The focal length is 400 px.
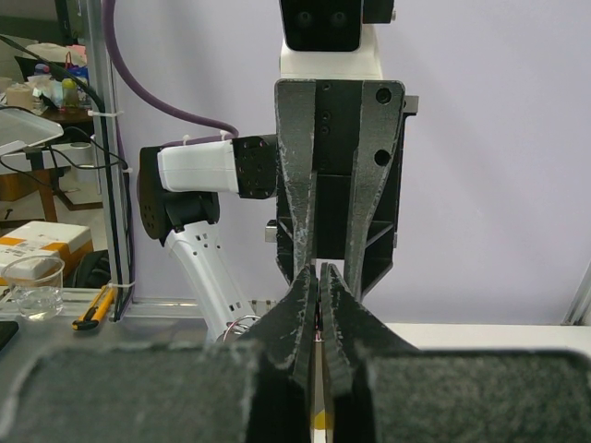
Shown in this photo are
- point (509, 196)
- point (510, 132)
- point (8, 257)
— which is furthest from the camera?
point (8, 257)

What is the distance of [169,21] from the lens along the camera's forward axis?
1.974 feet

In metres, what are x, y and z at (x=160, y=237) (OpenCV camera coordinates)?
(-0.177, 0.021, 0.537)

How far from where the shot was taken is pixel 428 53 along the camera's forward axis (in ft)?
2.105

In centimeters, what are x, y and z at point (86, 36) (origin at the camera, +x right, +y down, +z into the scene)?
(-29.8, -26.5, 58.9)

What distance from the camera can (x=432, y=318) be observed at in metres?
0.880

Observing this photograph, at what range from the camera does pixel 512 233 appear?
802 mm

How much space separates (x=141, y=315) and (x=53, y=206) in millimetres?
2021

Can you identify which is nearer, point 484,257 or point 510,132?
point 510,132

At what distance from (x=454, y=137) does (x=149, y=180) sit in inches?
20.49

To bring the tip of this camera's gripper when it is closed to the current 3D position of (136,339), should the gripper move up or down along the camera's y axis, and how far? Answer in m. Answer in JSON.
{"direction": "down", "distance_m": 0.184}

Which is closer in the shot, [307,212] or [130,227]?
[307,212]

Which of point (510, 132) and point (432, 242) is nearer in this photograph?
point (510, 132)

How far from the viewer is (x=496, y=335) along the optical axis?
80.1 centimetres

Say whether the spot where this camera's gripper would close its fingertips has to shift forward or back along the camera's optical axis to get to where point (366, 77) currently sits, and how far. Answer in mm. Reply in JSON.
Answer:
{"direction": "forward", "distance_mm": 70}

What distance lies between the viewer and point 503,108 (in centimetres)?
68.7

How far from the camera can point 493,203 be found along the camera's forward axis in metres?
0.768

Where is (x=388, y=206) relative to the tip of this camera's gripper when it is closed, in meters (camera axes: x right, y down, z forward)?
(0.043, -0.028, 0.071)

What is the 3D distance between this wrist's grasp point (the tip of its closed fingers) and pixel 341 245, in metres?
0.082

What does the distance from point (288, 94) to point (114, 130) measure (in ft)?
1.748

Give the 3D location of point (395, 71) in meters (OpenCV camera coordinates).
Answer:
(0.167, -0.249, 0.652)

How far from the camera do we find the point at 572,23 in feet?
2.077

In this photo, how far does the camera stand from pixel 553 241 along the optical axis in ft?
2.677

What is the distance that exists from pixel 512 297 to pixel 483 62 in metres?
0.527

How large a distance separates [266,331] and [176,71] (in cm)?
62.9

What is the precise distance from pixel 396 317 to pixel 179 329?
17.90 inches

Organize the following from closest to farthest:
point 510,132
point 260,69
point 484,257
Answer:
1. point 260,69
2. point 510,132
3. point 484,257
